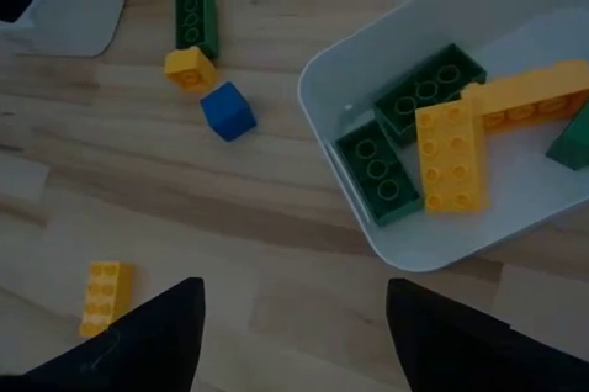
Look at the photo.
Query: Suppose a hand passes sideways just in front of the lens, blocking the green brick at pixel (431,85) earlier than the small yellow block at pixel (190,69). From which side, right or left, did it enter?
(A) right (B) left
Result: A
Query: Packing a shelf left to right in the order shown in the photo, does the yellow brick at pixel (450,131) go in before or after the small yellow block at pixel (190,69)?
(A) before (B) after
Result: B
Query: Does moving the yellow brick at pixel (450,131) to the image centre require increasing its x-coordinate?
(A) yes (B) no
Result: B
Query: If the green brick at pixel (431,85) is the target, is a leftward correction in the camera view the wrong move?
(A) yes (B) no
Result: A
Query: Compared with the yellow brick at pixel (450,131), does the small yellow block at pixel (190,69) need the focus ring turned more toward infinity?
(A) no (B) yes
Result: B
